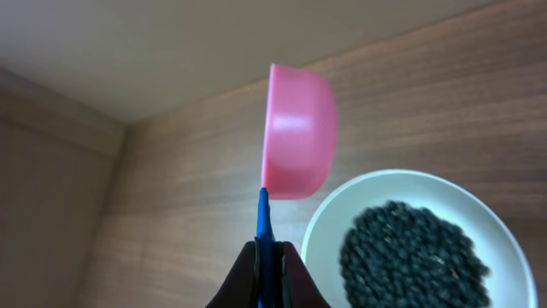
If you cut the photo in half but wanted to keep the part of the bowl seen at column 414, row 187, which half would you keep, right or left? Answer in JSON.
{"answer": "right"}
Does the part of the bowl seen at column 414, row 187 lie within pixel columns 0 to width / 2? Answer in JSON.
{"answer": "no"}
